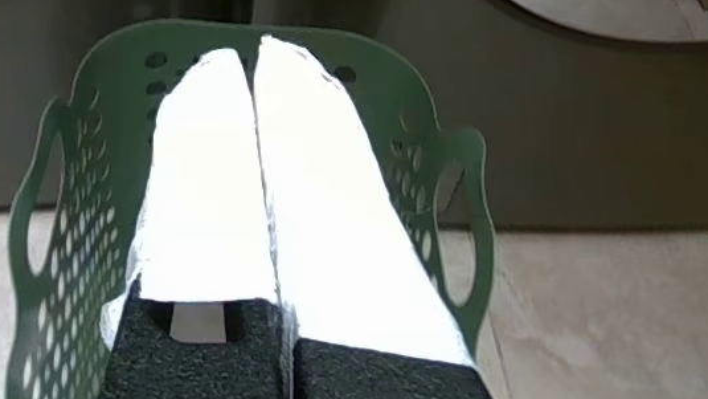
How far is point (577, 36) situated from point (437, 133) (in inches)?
7.50

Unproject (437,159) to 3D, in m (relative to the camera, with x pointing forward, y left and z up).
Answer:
(0.637, -0.056, 0.030)

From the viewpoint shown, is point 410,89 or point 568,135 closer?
point 410,89

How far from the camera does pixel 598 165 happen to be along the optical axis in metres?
0.916

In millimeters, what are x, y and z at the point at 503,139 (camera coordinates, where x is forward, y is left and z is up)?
(864, -137, 60)

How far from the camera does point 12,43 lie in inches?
27.55

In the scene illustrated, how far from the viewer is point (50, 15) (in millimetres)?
687

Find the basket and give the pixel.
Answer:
(72, 252)

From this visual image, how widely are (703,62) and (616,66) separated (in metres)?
0.074

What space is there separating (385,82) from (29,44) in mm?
306

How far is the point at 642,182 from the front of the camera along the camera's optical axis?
94.7cm

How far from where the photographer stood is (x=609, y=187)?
0.949 meters

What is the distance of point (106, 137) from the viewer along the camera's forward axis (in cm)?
69.6

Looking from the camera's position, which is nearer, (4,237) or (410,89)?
(410,89)

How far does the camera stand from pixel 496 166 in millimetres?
899

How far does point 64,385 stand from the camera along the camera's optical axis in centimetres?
59.6

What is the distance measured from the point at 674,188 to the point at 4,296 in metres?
0.691

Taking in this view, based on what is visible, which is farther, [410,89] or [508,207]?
[508,207]
